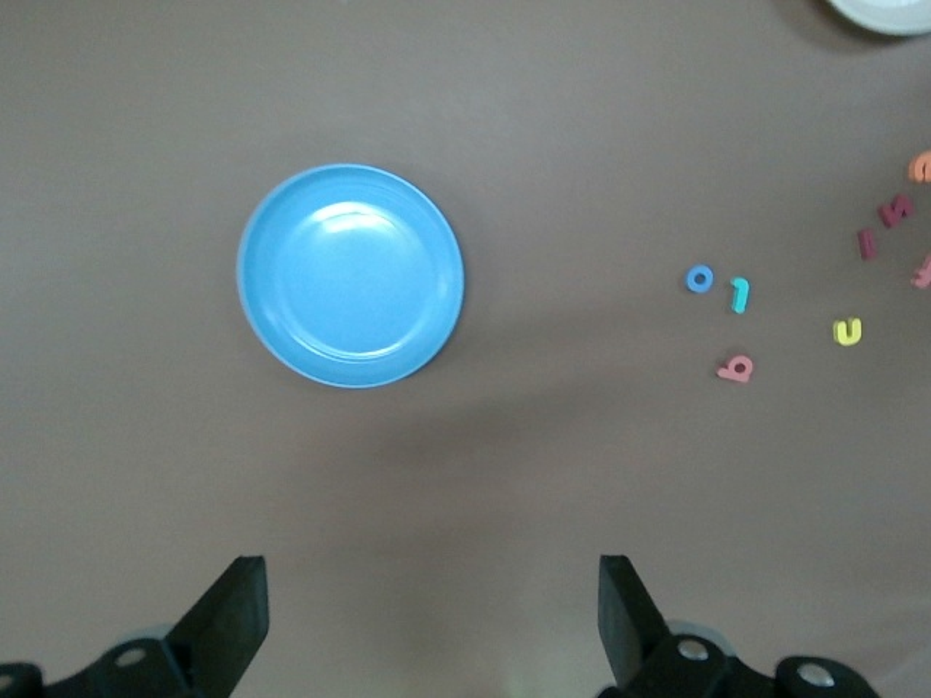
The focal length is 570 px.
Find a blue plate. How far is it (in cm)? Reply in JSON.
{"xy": [351, 275], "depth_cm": 51.6}
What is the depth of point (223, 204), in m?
0.502
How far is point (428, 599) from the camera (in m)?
0.600
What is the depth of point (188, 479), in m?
0.560
